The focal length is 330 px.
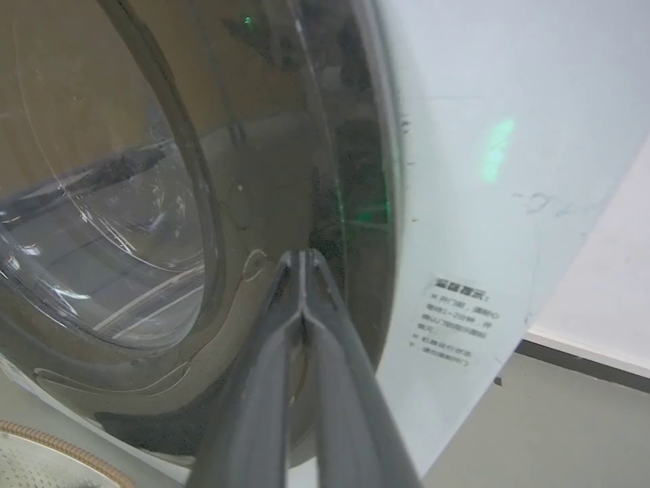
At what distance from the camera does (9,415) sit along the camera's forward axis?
49.9cm

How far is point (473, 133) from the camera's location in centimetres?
11.8

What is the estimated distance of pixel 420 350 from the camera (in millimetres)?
175

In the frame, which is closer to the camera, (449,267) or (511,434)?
(449,267)

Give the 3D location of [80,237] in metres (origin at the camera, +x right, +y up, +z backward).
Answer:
(-0.247, 0.006, -0.313)

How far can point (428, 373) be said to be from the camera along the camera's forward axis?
0.18 metres

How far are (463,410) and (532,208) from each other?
0.407ft

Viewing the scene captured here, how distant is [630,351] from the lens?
0.70 m

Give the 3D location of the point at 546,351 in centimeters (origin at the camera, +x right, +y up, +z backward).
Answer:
(48.7, -23.7, -76.2)

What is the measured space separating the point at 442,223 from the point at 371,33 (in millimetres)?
74

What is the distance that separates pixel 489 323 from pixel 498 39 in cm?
11.2

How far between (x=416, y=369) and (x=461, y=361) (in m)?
0.02

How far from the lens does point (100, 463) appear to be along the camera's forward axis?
349 millimetres

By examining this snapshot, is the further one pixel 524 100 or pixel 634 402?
pixel 634 402

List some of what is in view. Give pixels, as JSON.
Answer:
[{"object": "door", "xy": [68, 203]}]

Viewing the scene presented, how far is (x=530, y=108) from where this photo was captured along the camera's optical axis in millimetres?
109

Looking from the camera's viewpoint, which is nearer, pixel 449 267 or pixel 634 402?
pixel 449 267

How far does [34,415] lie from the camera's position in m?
0.51
